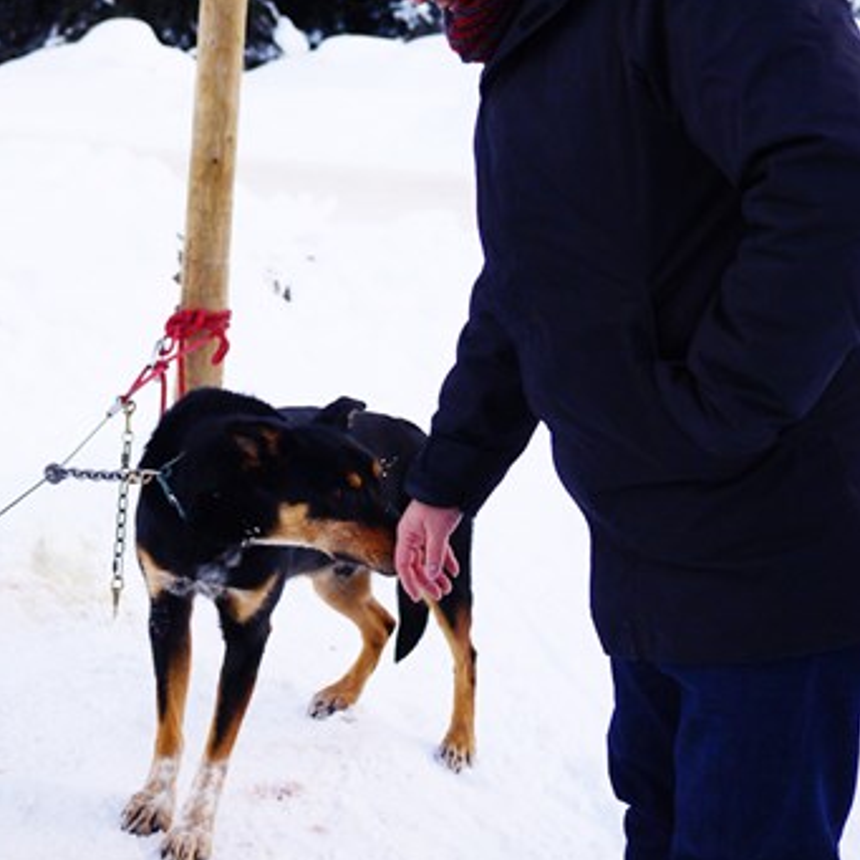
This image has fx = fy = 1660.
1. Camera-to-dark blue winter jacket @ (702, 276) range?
1.50 meters
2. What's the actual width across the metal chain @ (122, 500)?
0.02 meters
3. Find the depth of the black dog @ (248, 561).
2.30 meters
